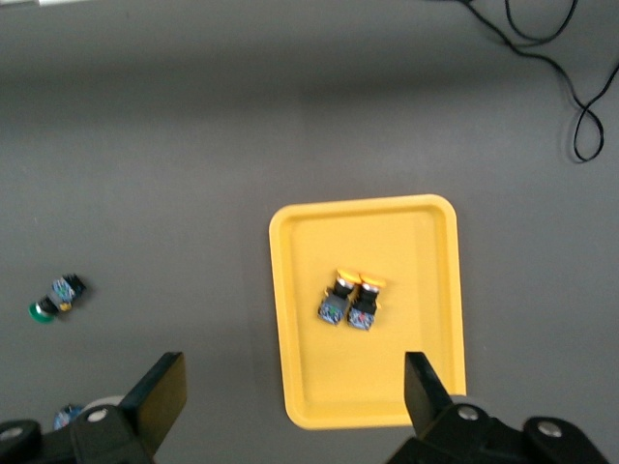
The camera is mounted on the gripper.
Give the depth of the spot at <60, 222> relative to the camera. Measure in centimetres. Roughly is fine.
Depth: 59 cm.
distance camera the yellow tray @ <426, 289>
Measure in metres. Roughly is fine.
The yellow tray @ <426, 289> sits about 0.56 m away.
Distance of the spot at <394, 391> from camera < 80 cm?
yep
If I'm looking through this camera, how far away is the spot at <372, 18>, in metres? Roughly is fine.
It's 0.54 m away.
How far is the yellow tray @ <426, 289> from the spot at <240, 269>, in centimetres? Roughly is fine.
Approximately 28 cm.
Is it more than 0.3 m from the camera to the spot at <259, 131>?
yep
